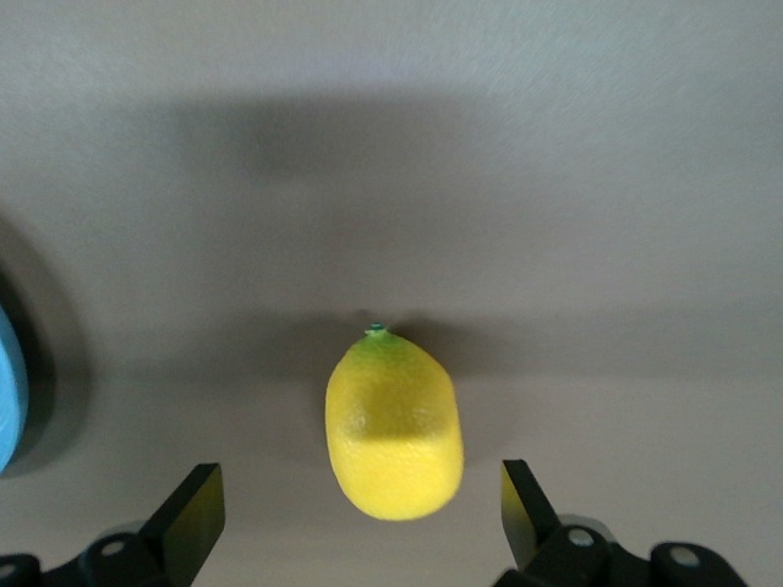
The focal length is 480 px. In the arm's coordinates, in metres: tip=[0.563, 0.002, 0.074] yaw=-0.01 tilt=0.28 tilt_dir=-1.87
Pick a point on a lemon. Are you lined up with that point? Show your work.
Lemon: pixel (393, 418)
Spot straight below the gripper: (371, 426)
Gap right in the picture ≈ 0.008 m
Gap up in the picture ≈ 0.002 m
Picture right, in the arm's axes = (cos(yaw), sin(yaw)) = (cos(-0.01), sin(-0.01)) = (1.000, -0.010)
Picture up, in the arm's axes = (-sin(yaw), cos(yaw)) = (0.010, 1.000)
Move = gap right · picture right + gap up · picture up = 0.008 · (1.000, -0.010) + 0.002 · (0.010, 1.000) = (0.008, 0.002) m
New position = tip + move = (0.563, 0.002) + (0.008, 0.002) = (0.571, 0.004) m
Distance to move = √(0.008² + 0.002²) = 0.008 m
Lined up (within 0.02 m)? 0.008 < 0.02, so yes
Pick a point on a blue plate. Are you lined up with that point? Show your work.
Blue plate: pixel (12, 361)
Spot straight below the gripper: (371, 426)
Gap right in the picture ≈ -0.179 m
Gap up in the picture ≈ 0.002 m
Picture right, in the arm's axes = (cos(yaw), sin(yaw)) = (cos(-0.01), sin(-0.01)) = (1.000, -0.010)
Picture up, in the arm's axes = (-sin(yaw), cos(yaw)) = (0.010, 1.000)
Move = gap right · picture right + gap up · picture up = -0.179 · (1.000, -0.010) + 0.002 · (0.010, 1.000) = (-0.179, 0.004) m
New position = tip + move = (0.563, 0.002) + (-0.179, 0.004) = (0.384, 0.006) m
Distance to move = √((-0.179)² + 0.004²) = 0.179 m
Lined up (within 0.02 m)? 0.179 ≥ 0.02, so no
